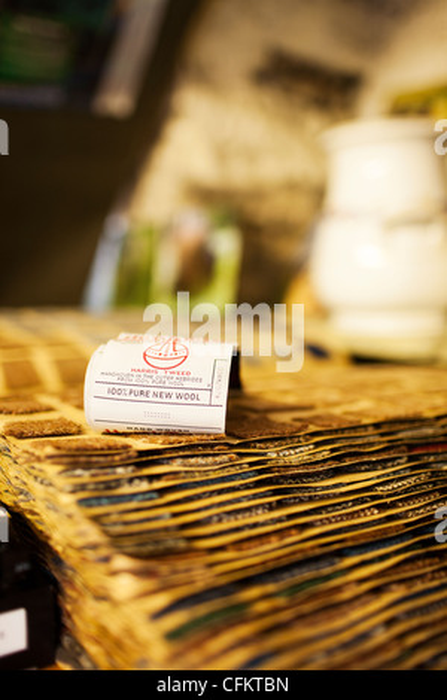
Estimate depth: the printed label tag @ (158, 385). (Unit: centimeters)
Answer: 44.3
